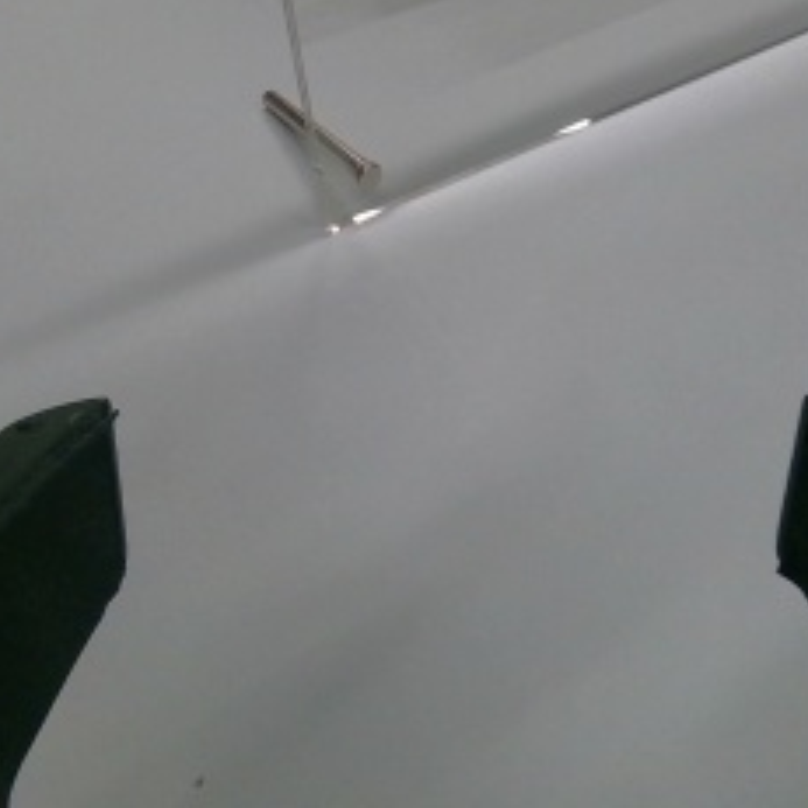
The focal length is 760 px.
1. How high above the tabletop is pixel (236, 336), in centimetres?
roughly 0.0 cm
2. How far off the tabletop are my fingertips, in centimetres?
roughly 6.2 cm
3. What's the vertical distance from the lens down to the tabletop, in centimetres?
roughly 15.9 cm
